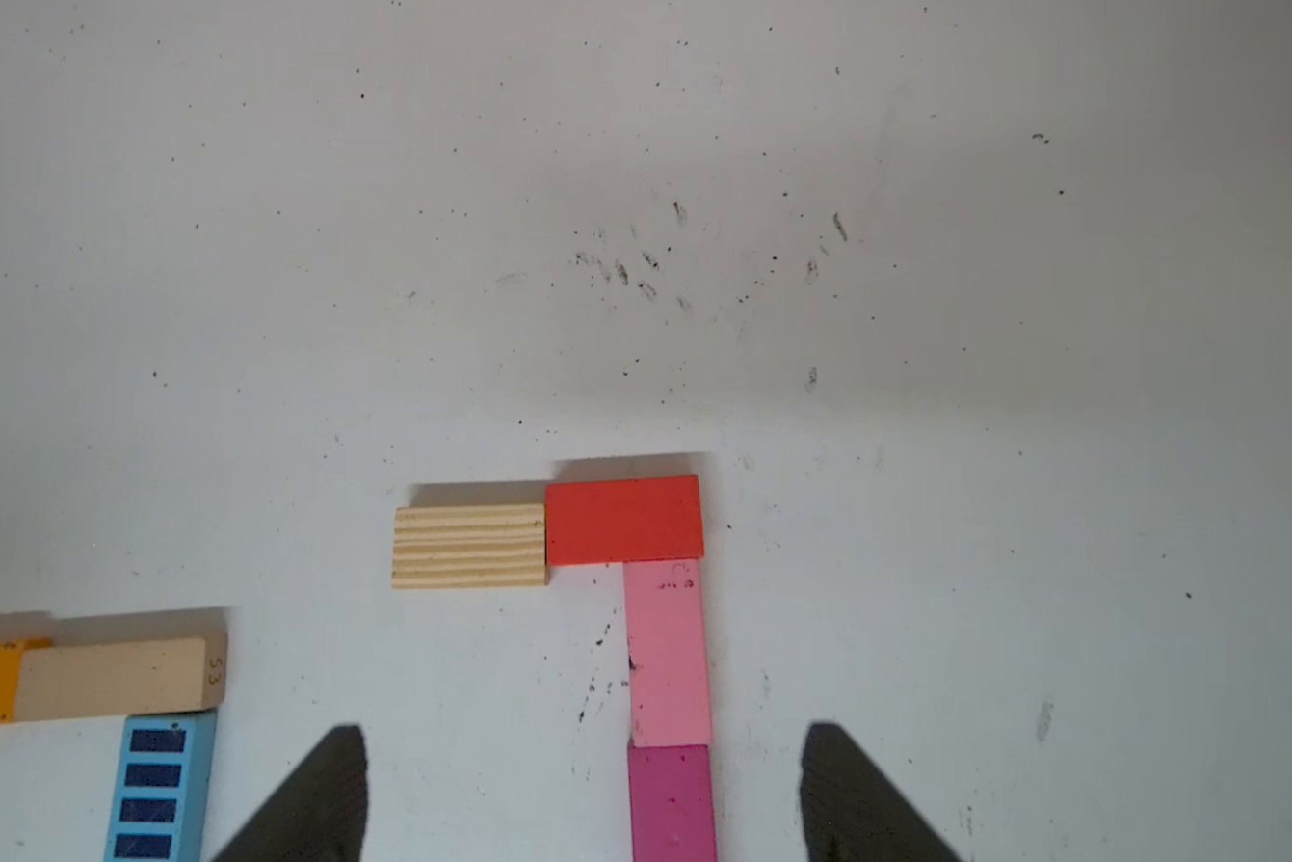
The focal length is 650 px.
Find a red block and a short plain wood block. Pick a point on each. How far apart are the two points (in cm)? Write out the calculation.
Red block: pixel (626, 521), depth ≈ 25.8 cm
Short plain wood block: pixel (138, 678), depth ≈ 25.6 cm
Offset in the image plane ≈ 20.3 cm
Depth offset = 25.8 - 25.6 = 0.2 cm
Distance = sqrt(offset in the image plane^2 + depth offset^2) = sqrt(20.3^2 + 0.2^2) = 20.3 cm
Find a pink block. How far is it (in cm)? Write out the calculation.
Location: (671, 702)
Edge pixels: (629, 655), (705, 651)
Span in the image = sqrt((705 - 629)^2 + (655 - 651)^2) = 76 px
Physical span ≈ 2.9 cm
Depth = focal length * physical span / span in the image = 650 * 2.9 / 76 = 24.8 cm
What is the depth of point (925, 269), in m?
0.298
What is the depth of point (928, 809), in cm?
24.3
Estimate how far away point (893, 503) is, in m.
0.272
